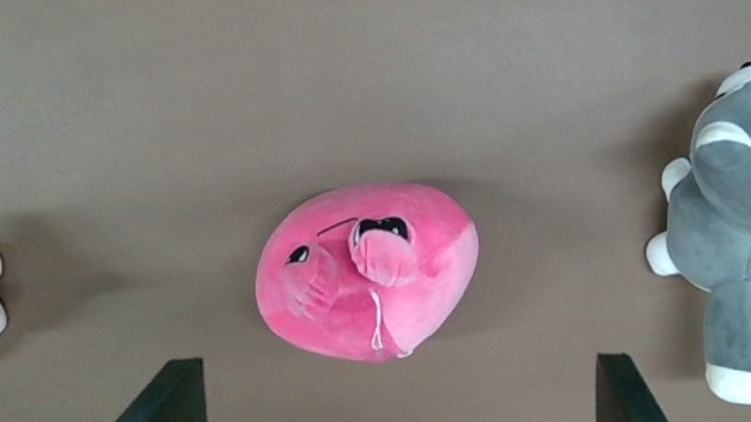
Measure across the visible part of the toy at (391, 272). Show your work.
True size ≈ 17.7 cm
Endpoints: (258, 272), (472, 272)
Size in the image = 472 − 258 = 214 px
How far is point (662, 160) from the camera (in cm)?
63.7
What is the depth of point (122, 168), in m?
0.641
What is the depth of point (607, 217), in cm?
64.0
